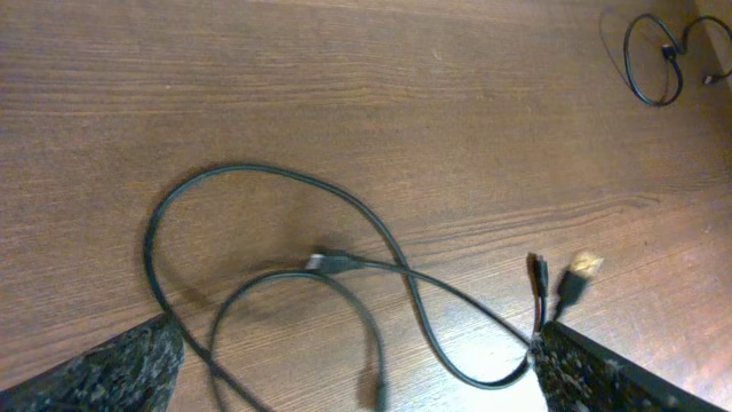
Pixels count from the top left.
**Estimate the camera's range to the surface at [86, 97]. Roughly is fine. Reply in plain English.**
It's 26 centimeters away.

**Estimate the camera's range to the surface at [611, 37]. Roughly is fine. Reply in plain English.**
It's 58 centimeters away.

**Estimate the camera's range to the surface at [436, 188]. Roughly is fine. Reply in plain English.**
It's 37 centimeters away.

**Estimate the camera's range to the surface at [581, 90]. Roughly is fine. Reply in plain English.**
It's 51 centimeters away.

**Estimate the camera's range to the surface at [36, 58]. Roughly is fine. Reply in plain English.**
It's 26 centimeters away.

**Estimate the camera's range to the surface at [228, 119]. Roughly is fine. Reply in plain English.**
It's 30 centimeters away.

**Please report the distance between the lens and the surface at [659, 82]. Roughly is fine. Reply in plain English.**
About 61 centimeters.

**How far off is the surface at [436, 188] from the surface at [659, 82]? Roughly is fine. Reply in plain English.**
Close to 52 centimeters.

